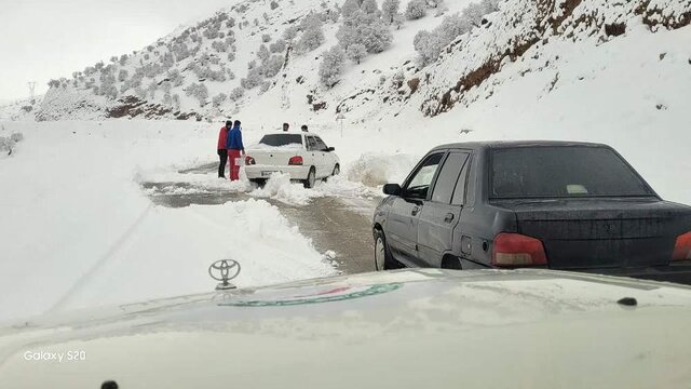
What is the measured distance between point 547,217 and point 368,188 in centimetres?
1229

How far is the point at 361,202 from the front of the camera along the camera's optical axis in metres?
13.6

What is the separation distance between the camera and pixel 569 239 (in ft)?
13.4

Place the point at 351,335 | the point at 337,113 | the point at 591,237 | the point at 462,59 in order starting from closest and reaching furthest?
the point at 351,335 → the point at 591,237 → the point at 462,59 → the point at 337,113

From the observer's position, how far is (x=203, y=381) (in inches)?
55.5

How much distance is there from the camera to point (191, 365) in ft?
4.89

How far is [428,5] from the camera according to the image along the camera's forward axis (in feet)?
220

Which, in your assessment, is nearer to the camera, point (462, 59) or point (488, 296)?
point (488, 296)

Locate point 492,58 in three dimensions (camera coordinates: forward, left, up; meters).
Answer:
(26.64, -6.52, 6.00)

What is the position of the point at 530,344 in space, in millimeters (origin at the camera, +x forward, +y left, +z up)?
(1635, -503, -406)

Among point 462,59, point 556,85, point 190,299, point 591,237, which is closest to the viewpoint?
point 190,299

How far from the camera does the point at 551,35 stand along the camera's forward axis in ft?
75.5

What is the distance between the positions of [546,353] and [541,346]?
0.04 meters

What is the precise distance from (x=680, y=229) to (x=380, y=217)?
3334 mm

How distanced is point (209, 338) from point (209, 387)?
0.32 m

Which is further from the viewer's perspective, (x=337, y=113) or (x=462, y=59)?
(x=337, y=113)

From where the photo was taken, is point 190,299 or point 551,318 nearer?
point 551,318

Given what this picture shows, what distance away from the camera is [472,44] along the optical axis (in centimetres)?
3158

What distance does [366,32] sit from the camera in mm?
59312

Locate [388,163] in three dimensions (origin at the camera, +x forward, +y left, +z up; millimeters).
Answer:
(17469, -1238, 893)

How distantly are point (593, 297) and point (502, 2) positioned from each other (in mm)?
36312

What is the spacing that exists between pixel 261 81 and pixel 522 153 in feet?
247

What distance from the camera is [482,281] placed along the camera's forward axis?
108 inches
